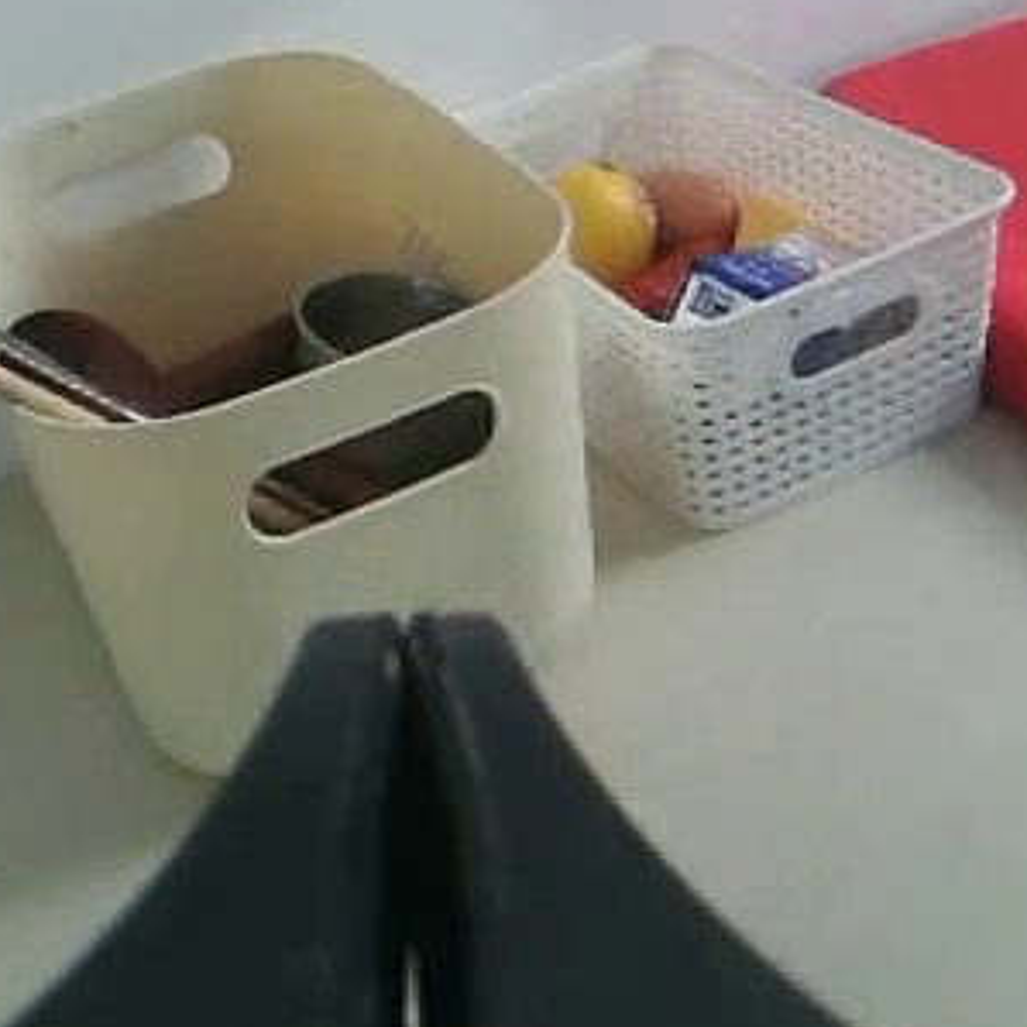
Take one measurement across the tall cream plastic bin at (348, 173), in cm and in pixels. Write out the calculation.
True span: about 15.9 cm
Opposite edges: (34, 480), (566, 285)
Span in pixels = sqrt((566 - 34)^2 + (480 - 285)^2) = 567 px
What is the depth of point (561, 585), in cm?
52.8
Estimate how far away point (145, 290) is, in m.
0.679
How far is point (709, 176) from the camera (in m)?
0.729
